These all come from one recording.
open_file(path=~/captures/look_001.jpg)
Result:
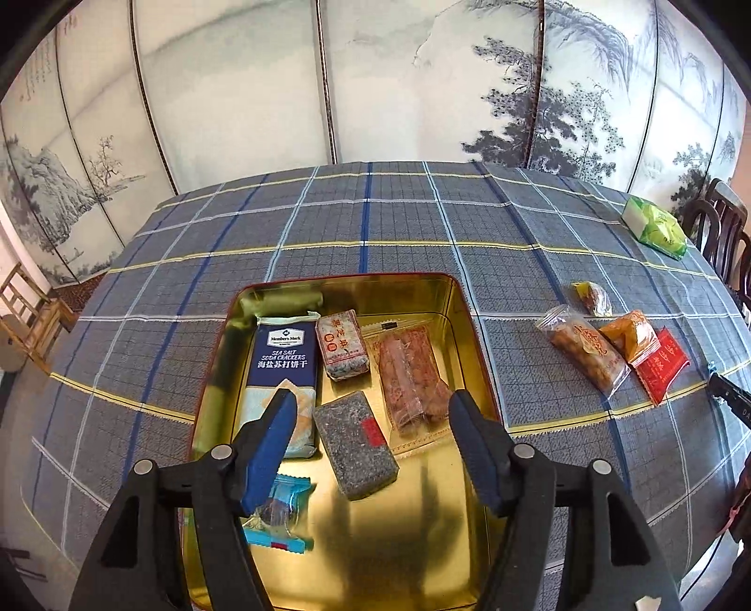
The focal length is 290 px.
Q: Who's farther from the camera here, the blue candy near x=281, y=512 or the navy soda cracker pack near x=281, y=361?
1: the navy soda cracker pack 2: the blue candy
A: 1
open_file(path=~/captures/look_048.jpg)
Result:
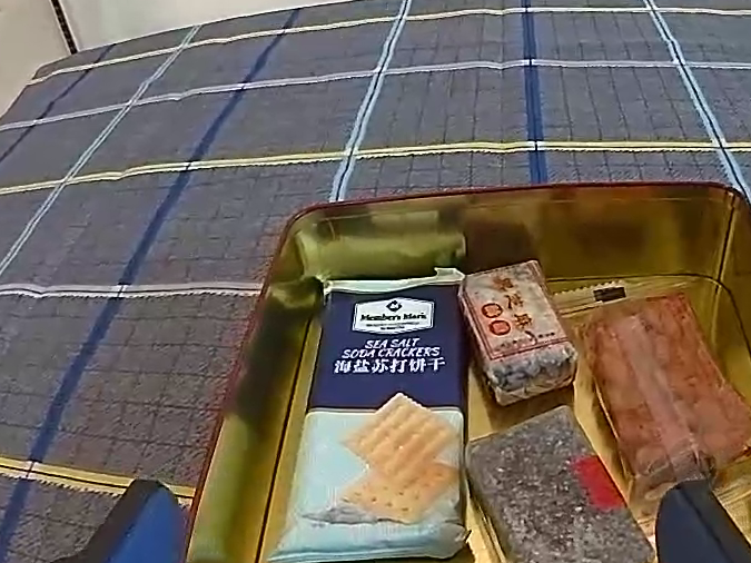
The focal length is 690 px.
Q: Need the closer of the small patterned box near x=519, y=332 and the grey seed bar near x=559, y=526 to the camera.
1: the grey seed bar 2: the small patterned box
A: 1
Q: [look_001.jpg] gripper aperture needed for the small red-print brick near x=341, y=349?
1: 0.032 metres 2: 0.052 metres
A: 1
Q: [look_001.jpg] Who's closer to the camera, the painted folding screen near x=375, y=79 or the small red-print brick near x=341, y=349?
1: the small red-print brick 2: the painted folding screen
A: 1
